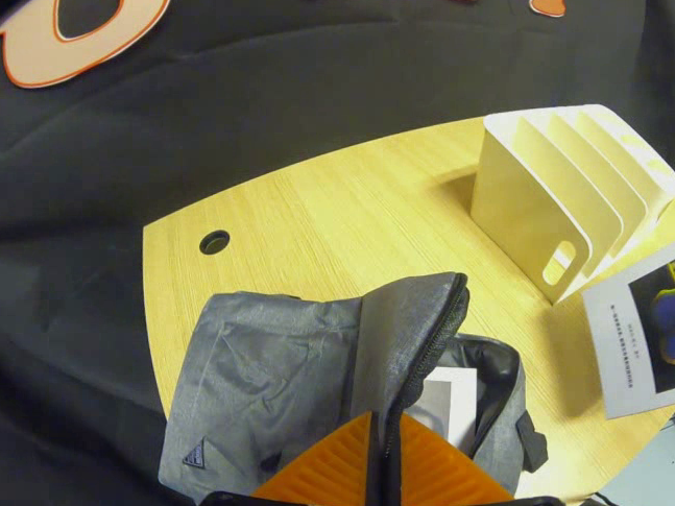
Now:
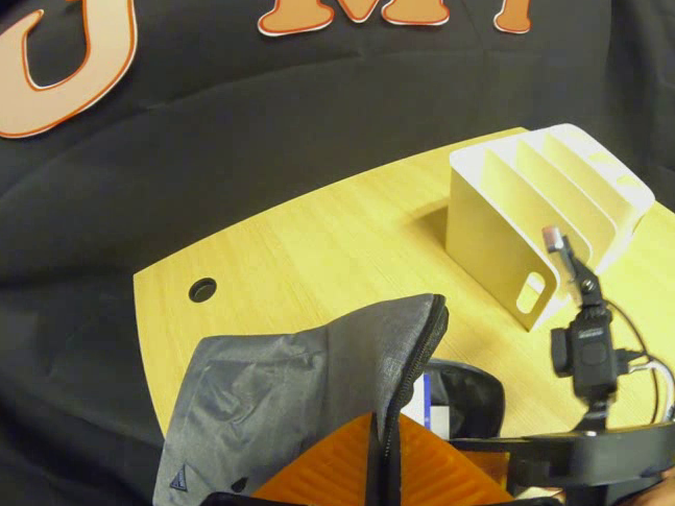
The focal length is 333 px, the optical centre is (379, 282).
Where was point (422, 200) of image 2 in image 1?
[447, 167]
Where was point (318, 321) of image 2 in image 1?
[338, 282]
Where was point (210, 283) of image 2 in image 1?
[223, 235]
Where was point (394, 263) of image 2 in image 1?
[418, 225]
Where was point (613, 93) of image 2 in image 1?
[642, 84]
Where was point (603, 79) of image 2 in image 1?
[632, 69]
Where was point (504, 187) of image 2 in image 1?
[539, 155]
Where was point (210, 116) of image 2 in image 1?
[238, 67]
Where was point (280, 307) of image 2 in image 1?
[297, 264]
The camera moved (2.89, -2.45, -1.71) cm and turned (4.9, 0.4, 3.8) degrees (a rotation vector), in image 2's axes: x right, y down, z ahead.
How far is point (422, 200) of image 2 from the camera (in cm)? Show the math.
Match in image 1: (447, 167)
Lens distortion: too large to triangulate
Depth by eye ~ 67.4 cm
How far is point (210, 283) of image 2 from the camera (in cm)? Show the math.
Match in image 1: (223, 235)
Lens distortion: too large to triangulate
Depth by eye ~ 54.8 cm
